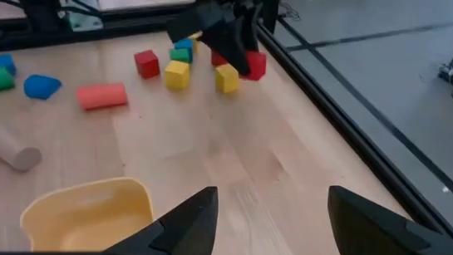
<question>Nudging the small blue wooden cube at <41, 85> sideways with fingers on its right side in the camera's view: toward the gripper or away from the gripper?</question>
<answer>away from the gripper</answer>
<question>If the red block at <147, 61>'s image x-coordinate (increasing rightward) were mistakenly reported using the small blue wooden cube at <41, 85>'s, would the value be too large or too small?</question>
<answer>too small</answer>
<question>If air were blown at the red block at <147, 61> from the outside inward toward the photo's middle, which way would the red block at <147, 61> be pushed, right or left?</question>
<answer>right</answer>
